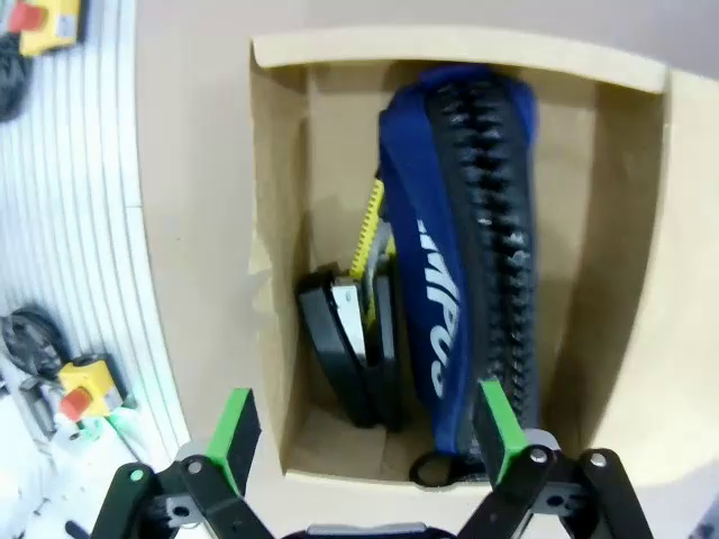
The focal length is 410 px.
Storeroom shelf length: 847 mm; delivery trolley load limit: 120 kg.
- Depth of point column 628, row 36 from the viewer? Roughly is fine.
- about 7 inches
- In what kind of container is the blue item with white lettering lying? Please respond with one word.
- Box
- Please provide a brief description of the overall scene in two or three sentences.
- A robotic gripper with green-lined fingers is positioned at the edge of an open cardboard box. The box holds a blue and black case with white lettering, a black stapler and a yellow object partly hidden behind it. To the left, yellow devices with red buttons and black cables rest on or beside a ribbed, light-coloured surface.
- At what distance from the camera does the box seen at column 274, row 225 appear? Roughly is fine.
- about 8 inches
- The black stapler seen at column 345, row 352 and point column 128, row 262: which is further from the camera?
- point column 128, row 262
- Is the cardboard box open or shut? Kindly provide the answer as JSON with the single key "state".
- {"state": "open"}
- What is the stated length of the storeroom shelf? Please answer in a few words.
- 847 mm
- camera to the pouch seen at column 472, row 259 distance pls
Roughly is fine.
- about 6 inches
